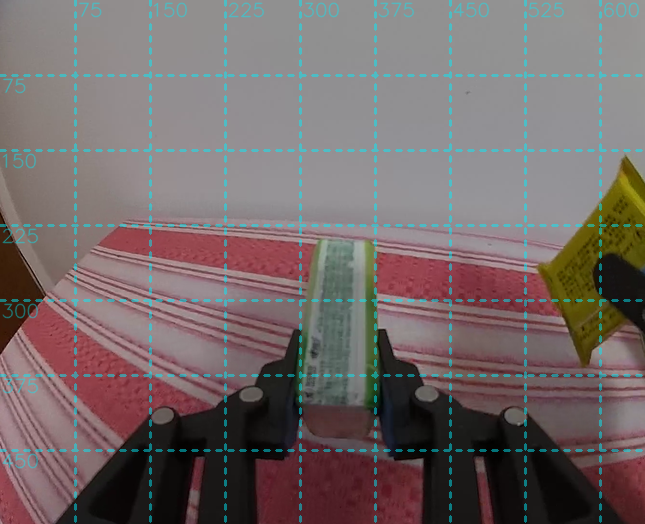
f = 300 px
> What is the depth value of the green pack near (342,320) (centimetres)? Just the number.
10.4
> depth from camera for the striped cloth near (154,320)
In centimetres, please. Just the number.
23.3
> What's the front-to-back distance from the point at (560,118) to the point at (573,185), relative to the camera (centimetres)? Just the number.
2.9
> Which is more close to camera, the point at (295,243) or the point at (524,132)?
point at (524,132)
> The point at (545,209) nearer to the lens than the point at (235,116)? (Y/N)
Y.
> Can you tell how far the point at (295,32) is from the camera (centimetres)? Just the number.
21.5
